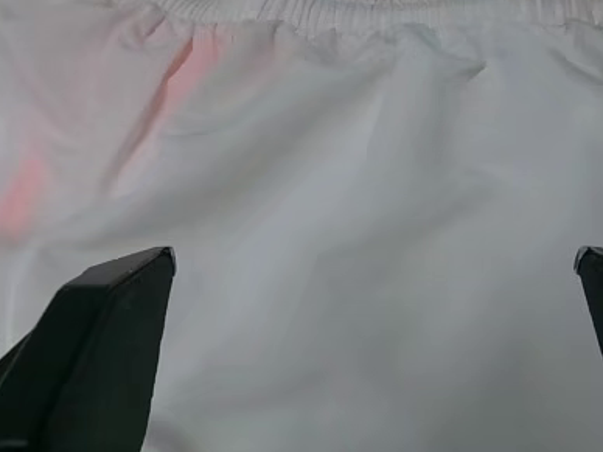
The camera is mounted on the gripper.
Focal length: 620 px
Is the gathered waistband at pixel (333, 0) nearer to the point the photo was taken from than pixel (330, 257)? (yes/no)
no
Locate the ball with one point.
no ball in view
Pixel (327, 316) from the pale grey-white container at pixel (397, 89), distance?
not in this picture
